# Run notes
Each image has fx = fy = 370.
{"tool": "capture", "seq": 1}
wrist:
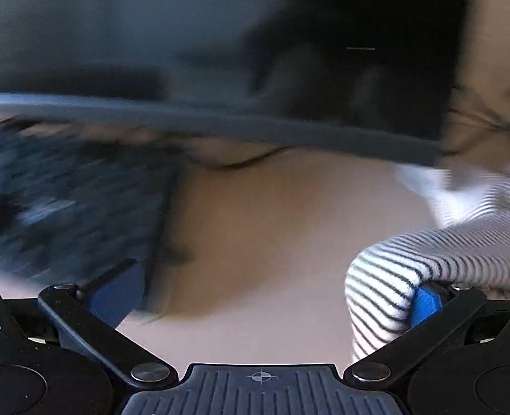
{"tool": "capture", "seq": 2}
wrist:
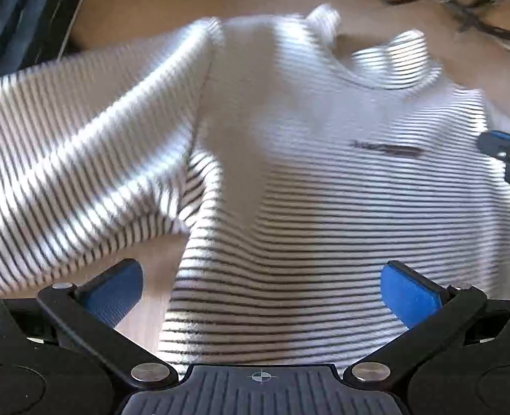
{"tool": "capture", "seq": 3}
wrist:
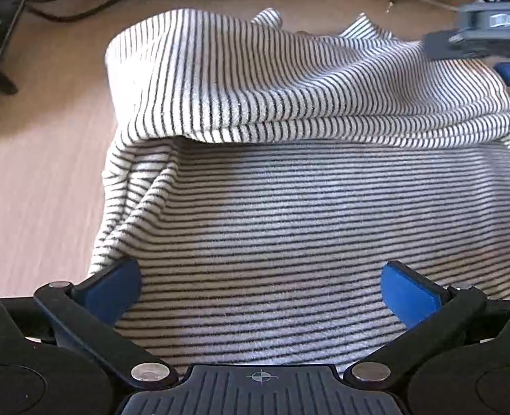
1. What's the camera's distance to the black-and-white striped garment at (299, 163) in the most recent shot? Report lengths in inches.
7.4
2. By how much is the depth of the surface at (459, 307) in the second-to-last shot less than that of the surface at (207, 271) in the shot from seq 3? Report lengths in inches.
2.6
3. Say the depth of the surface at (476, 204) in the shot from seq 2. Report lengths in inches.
8.6
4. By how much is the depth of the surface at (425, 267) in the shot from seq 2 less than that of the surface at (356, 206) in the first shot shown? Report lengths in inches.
4.8
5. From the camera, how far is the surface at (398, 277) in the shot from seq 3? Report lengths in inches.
4.7
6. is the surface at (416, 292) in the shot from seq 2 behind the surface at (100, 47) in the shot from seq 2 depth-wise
No
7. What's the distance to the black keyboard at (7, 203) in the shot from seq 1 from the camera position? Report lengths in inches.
9.3
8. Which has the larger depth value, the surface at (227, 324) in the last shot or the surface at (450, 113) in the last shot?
surface at (450, 113) in the last shot
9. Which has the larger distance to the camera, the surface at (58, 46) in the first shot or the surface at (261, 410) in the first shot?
surface at (58, 46) in the first shot
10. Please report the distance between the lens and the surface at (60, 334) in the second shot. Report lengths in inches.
3.0
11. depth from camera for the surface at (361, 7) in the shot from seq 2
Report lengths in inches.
12.0
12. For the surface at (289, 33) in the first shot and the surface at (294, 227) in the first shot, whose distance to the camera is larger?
surface at (294, 227) in the first shot
